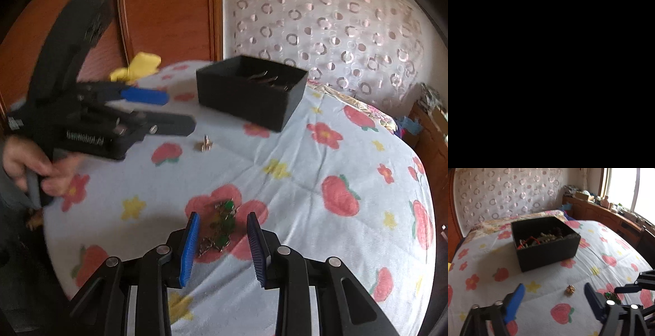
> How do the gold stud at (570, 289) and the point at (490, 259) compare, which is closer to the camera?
gold stud at (570, 289)
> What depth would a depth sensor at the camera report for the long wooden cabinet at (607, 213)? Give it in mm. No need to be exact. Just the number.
1139
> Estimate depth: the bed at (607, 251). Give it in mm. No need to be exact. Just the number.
242
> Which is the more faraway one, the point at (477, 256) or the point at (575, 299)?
point at (477, 256)
